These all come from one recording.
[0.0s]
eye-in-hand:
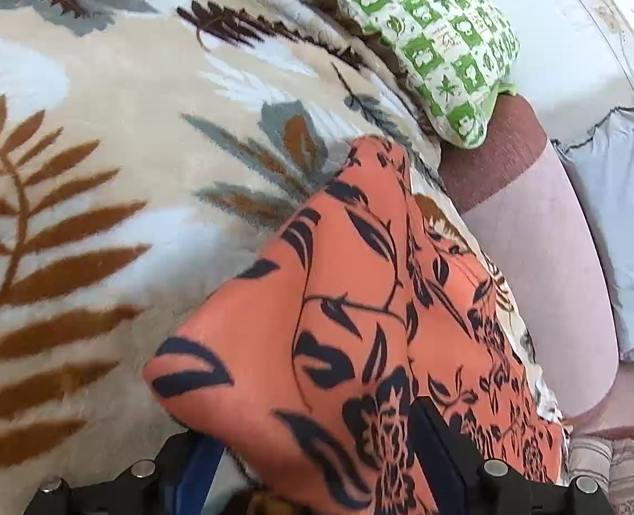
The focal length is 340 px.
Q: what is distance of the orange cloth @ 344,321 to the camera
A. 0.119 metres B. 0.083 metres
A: A.
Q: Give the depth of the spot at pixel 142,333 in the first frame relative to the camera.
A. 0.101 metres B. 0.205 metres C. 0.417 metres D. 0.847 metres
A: A.
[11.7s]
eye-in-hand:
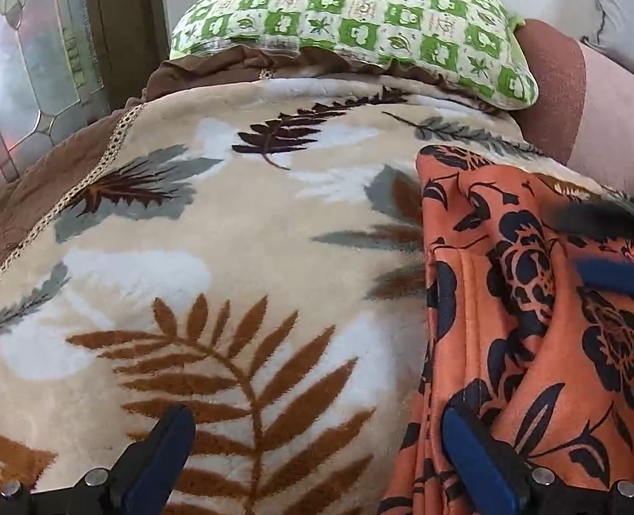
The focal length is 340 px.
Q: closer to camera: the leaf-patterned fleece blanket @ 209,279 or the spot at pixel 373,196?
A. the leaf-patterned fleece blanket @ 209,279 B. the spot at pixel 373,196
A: A.
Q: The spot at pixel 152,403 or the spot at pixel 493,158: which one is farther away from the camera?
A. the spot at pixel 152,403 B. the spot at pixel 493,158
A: B.
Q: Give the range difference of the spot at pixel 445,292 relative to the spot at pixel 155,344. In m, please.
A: -0.021 metres
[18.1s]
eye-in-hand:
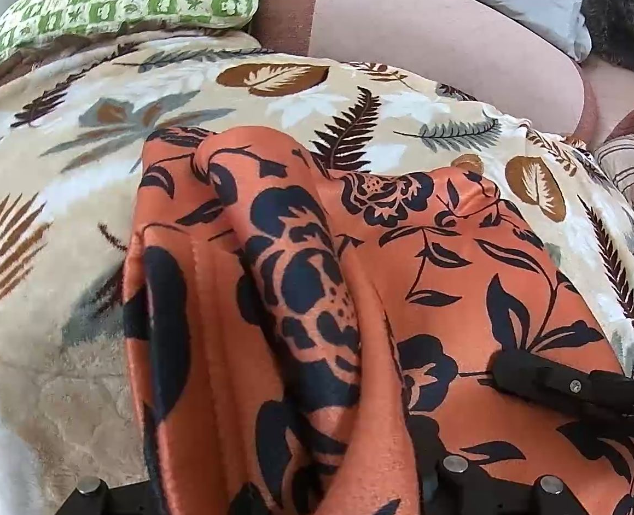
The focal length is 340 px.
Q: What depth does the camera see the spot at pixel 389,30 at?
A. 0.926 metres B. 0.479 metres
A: B.
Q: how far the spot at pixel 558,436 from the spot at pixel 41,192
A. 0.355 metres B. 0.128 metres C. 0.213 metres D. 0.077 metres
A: A.
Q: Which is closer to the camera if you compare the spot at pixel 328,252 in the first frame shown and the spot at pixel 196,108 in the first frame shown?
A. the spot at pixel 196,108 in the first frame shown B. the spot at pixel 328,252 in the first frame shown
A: B.
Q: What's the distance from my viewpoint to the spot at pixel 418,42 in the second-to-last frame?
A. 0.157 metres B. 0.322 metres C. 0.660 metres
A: B.
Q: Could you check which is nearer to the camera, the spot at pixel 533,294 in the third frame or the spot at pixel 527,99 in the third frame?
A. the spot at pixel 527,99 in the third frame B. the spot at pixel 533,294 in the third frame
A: B.
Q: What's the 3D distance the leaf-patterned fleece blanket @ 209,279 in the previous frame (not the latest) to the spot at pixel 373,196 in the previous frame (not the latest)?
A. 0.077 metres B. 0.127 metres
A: B.
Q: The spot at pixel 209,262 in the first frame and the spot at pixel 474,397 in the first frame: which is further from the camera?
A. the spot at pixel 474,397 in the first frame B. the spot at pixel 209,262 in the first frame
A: A.
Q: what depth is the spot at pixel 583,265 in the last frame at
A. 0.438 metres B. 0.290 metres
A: B.
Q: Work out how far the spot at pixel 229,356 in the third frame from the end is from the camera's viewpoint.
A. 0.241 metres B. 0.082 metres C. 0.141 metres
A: B.
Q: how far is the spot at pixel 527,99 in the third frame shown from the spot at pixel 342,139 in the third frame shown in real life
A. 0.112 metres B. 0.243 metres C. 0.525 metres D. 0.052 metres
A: C.
